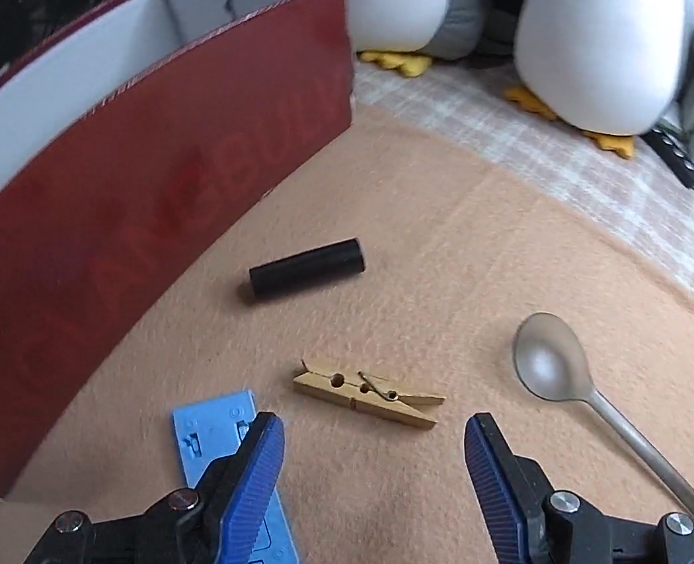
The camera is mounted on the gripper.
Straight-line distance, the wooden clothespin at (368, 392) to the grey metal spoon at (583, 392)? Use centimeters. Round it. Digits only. 10
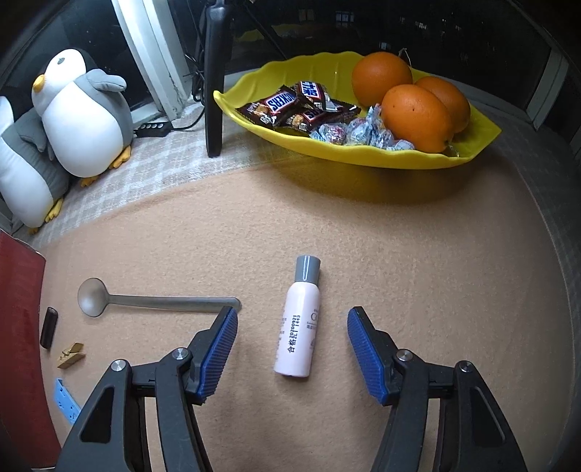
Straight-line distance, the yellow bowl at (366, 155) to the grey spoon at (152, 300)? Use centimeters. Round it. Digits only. 19
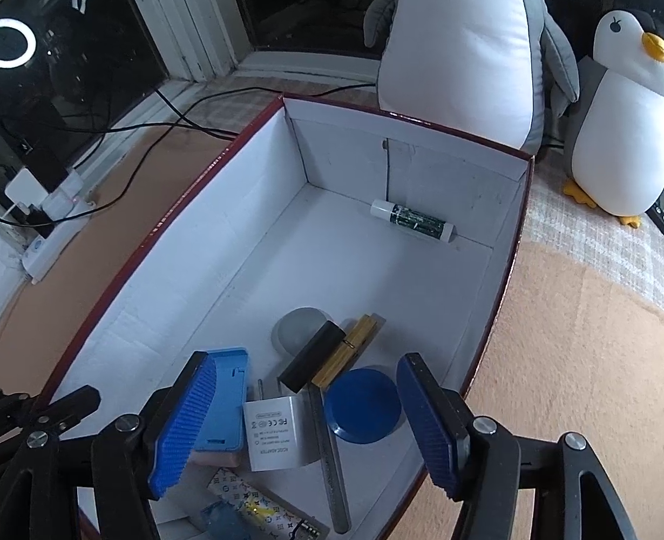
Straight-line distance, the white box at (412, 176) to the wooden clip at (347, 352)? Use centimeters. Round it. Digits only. 14
